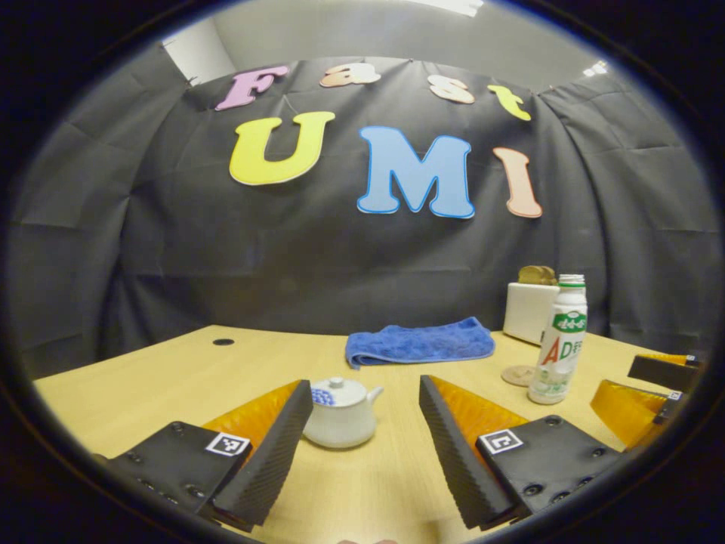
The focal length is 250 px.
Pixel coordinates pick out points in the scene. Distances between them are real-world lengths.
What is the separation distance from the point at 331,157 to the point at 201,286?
0.60m

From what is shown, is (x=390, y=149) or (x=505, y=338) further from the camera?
(x=390, y=149)

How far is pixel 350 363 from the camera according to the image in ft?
1.46

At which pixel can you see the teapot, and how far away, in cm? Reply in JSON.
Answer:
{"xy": [341, 413], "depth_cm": 18.7}

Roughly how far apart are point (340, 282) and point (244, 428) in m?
0.60

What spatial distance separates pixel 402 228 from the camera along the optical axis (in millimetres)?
668

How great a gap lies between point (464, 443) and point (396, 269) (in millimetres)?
619

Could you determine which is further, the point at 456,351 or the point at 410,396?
the point at 456,351

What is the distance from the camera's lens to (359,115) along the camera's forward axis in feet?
2.14

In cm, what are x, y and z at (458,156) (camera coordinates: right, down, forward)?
(30.9, -42.6, 66.5)

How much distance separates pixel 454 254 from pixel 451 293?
0.13 metres

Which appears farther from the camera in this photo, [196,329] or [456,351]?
[196,329]

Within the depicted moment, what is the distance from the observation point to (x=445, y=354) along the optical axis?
0.48m

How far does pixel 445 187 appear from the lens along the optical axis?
667 mm

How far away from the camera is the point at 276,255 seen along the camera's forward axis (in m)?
0.66

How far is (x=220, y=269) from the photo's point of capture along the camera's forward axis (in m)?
0.64

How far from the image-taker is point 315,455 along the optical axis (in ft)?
0.58

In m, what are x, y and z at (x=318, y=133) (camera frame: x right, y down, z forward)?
(-0.139, -0.493, 0.641)
